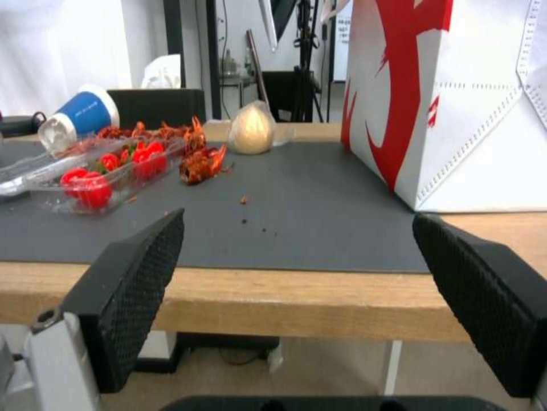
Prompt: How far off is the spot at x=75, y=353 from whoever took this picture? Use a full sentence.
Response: The distance from the camera to the spot at x=75, y=353 is 0.063 m.

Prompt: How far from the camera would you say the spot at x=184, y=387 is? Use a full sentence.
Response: From the lens, the spot at x=184, y=387 is about 1.054 m away.

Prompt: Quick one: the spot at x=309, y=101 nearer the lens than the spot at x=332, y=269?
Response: nope

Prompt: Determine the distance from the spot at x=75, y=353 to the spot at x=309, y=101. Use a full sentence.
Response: The spot at x=75, y=353 and the spot at x=309, y=101 sit about 2.294 m from each other.

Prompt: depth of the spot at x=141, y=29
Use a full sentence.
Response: The camera's distance to the spot at x=141, y=29 comes out to 0.883 m.

